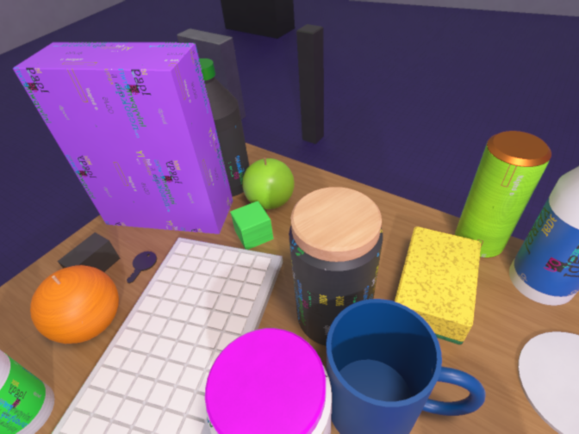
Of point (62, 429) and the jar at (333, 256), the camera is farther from point (62, 429).
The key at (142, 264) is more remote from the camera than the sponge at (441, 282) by 3.4 inches.
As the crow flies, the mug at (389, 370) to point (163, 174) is 11.8 inches.
